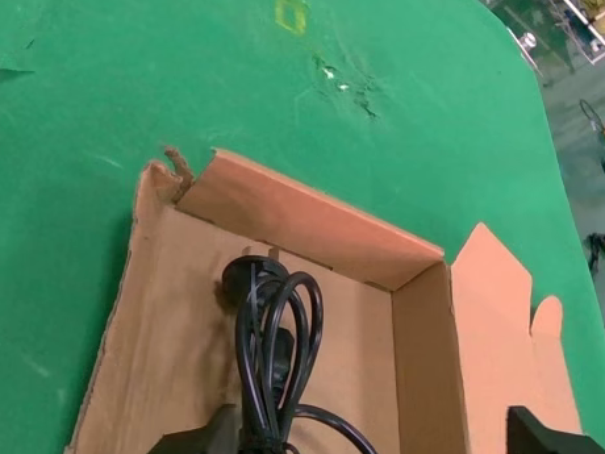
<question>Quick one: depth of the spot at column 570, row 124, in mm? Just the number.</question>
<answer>3254</answer>
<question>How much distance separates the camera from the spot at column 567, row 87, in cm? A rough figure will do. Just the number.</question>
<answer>354</answer>
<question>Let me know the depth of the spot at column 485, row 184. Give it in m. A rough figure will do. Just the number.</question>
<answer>0.53</answer>
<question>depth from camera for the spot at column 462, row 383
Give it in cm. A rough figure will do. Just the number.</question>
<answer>31</answer>
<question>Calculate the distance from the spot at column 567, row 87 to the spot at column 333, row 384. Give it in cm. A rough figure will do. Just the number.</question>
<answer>389</answer>
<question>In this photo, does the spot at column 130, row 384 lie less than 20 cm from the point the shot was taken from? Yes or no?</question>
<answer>no</answer>
